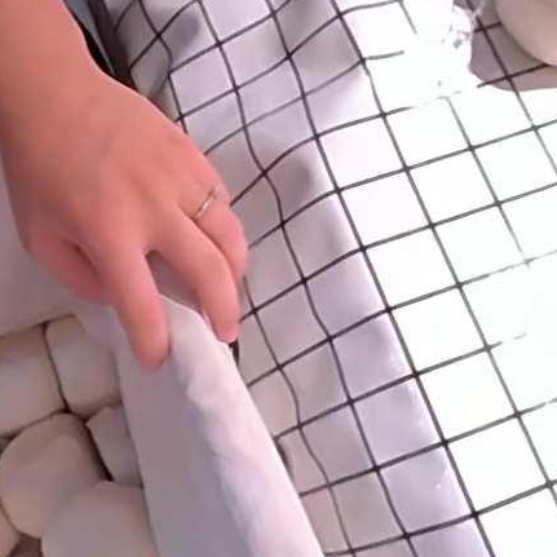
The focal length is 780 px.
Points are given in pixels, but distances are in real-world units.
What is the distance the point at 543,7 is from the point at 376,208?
143mm

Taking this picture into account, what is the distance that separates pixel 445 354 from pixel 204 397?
0.132 metres

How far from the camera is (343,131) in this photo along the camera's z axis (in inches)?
17.70

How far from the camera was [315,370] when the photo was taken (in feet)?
1.454

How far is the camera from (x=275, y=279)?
458 mm

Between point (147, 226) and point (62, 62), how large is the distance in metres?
0.086

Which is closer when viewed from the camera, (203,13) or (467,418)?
(467,418)

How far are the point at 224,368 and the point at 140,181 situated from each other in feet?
0.315

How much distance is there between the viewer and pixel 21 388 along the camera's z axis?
60.3 cm

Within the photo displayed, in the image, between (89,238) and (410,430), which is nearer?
(89,238)

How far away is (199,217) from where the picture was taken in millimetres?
372

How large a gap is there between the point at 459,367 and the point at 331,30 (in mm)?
220

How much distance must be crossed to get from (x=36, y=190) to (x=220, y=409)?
13.2 cm

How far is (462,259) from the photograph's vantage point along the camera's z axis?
16.82 inches

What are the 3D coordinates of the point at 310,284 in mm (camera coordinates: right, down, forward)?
(18, 3, 443)

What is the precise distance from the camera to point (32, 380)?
60.2cm

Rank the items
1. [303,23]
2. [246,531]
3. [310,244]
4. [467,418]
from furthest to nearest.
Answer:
[303,23] → [310,244] → [467,418] → [246,531]

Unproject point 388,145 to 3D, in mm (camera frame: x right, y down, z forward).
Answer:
(63, -77, 447)

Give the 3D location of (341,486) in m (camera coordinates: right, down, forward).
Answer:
(0.035, 0.114, 0.436)

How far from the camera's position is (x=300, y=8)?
49.2 centimetres

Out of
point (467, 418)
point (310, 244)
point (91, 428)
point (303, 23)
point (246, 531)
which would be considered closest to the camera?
point (246, 531)

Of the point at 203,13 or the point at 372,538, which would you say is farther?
the point at 203,13

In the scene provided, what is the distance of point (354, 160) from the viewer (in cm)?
44.4
